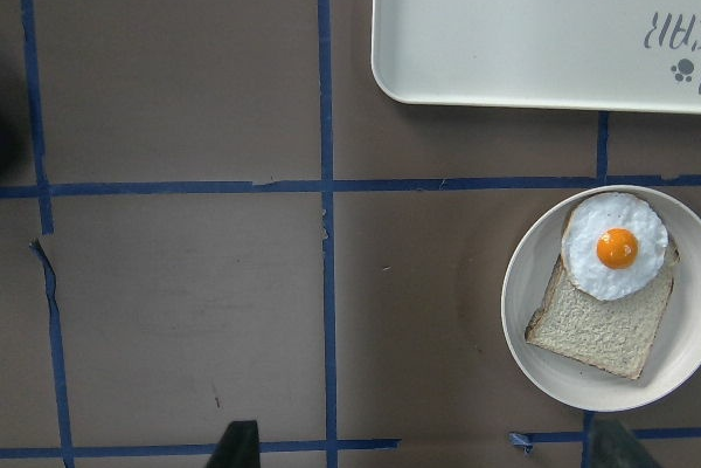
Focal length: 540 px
Suppose a robot drags the plate near (692, 319) a little to the left. Relative to the image, is that toward the centre or away from the centre?
toward the centre
If fog creeps into the image from the bottom edge, which of the orange yolk near (616, 246) or the bread near (609, 336) is swallowed first?
the bread
Would the orange yolk near (616, 246) have to move rightward in the picture to reach its centre?
no
If one arm comes in from the left edge of the photo and another from the right, which arm is farther from the orange yolk near (616, 246), right or left?
left
